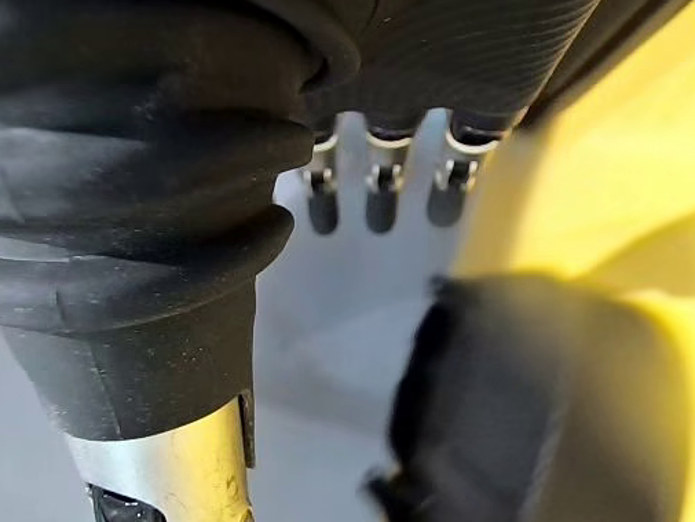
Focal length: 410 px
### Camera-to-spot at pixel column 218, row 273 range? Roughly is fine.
Approximately 56 mm

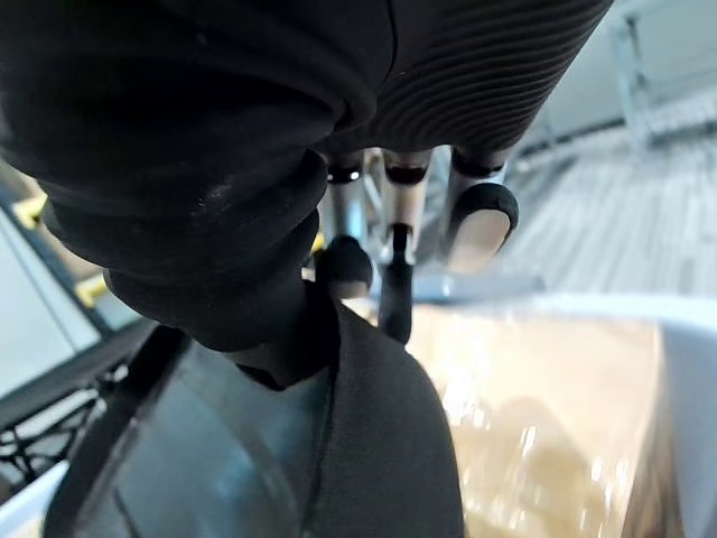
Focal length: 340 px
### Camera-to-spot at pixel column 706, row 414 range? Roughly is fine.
Approximately 125 mm

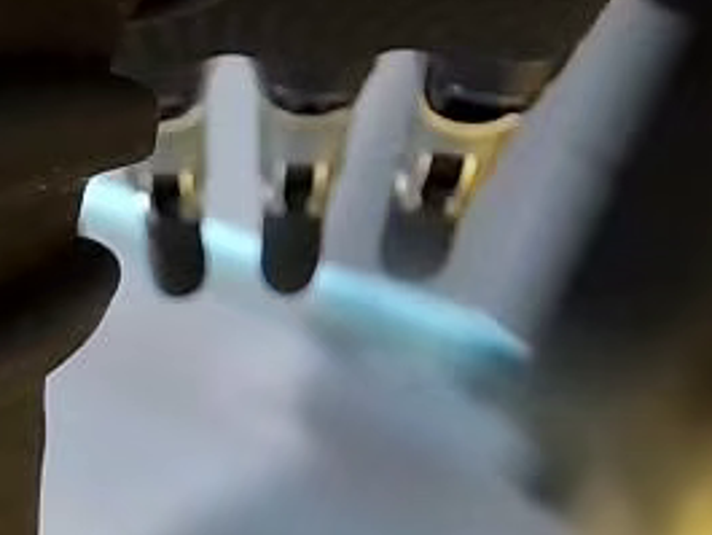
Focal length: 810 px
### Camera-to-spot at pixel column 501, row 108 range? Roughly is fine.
Approximately 124 mm

